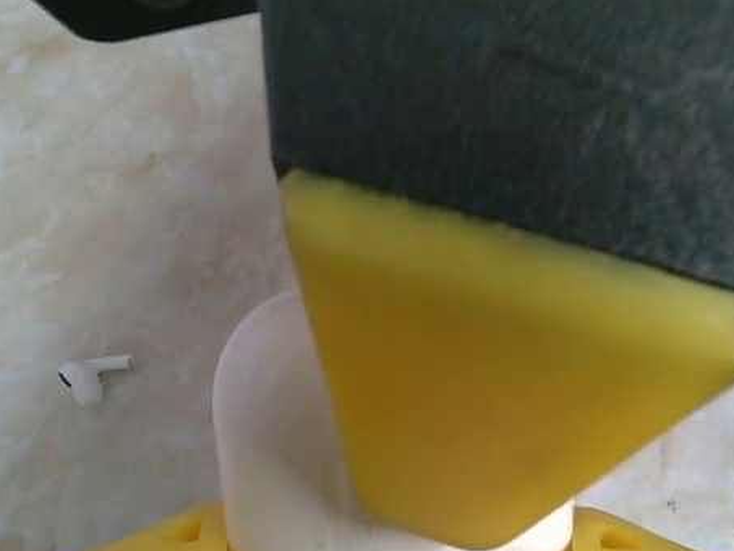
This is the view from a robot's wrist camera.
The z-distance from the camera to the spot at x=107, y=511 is 270 mm.
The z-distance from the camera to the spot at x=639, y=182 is 36 mm.
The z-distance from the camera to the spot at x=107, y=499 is 273 mm.
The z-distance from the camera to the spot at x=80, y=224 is 349 mm.
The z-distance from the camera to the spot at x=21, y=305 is 327 mm.
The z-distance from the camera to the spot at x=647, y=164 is 36 mm.
